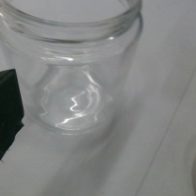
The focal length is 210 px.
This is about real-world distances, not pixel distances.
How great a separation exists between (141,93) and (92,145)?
0.073 m

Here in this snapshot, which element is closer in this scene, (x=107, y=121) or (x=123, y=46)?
(x=107, y=121)

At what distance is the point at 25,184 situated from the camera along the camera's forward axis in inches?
5.81

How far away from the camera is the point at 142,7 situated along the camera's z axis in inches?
11.53

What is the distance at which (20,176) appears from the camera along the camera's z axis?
0.493 ft

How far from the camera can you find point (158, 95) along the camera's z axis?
7.97 inches

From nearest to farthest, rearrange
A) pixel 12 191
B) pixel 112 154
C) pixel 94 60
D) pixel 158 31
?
pixel 12 191, pixel 112 154, pixel 94 60, pixel 158 31

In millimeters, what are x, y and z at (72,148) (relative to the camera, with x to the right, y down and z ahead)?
(-20, 40, 165)

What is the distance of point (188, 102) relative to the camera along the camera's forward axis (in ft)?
0.661

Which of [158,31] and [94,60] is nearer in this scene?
[94,60]

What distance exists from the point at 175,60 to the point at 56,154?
17.0cm

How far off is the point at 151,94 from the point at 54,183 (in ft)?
0.391

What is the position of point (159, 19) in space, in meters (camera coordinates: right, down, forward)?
(0.087, -0.110, 0.280)

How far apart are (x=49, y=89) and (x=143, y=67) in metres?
0.103

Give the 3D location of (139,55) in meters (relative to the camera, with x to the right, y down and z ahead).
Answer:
(0.049, -0.050, 0.234)

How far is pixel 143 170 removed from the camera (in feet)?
0.522

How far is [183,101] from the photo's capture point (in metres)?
0.202

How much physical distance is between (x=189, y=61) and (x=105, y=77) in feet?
0.356

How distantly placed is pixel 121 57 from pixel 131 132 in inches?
3.57

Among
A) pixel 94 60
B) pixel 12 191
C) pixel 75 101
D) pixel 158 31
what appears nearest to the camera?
pixel 12 191

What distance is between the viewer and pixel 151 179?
155 millimetres

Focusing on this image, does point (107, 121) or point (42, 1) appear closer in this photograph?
point (107, 121)

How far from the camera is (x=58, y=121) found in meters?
0.176
